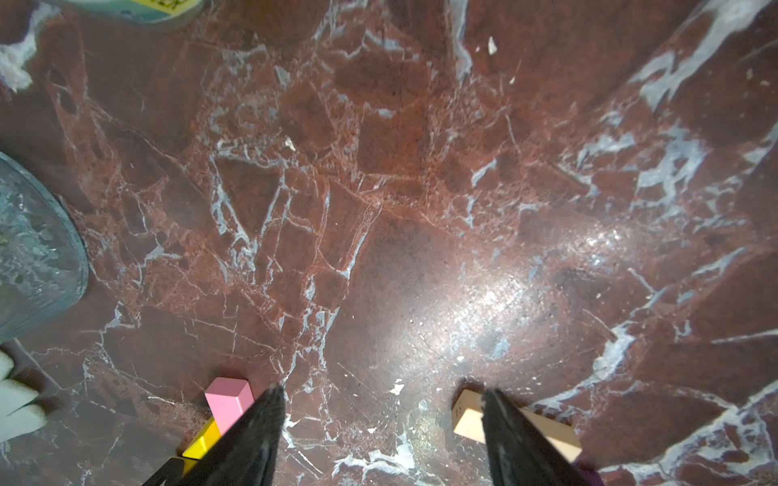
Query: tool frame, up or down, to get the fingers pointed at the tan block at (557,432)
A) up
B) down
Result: B
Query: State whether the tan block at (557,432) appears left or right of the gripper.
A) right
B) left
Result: A
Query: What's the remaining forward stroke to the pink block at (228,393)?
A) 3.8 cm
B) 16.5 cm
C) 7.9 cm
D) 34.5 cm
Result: C
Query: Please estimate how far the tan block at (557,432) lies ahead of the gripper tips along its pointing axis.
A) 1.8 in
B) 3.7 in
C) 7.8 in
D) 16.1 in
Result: A
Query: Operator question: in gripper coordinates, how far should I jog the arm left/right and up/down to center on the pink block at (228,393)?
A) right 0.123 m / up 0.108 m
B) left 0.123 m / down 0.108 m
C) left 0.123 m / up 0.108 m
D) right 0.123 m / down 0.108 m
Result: B
